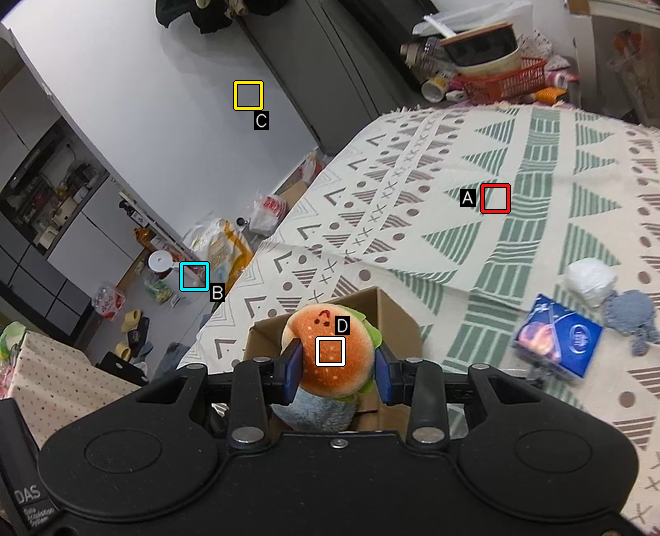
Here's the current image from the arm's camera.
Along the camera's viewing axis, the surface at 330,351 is 12.7 centimeters out.
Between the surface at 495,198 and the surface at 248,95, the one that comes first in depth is the surface at 495,198.
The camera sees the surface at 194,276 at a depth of 137.3 centimeters.
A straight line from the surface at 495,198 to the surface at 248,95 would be 137.1 centimeters long.
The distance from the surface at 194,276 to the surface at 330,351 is 142.5 centimeters.
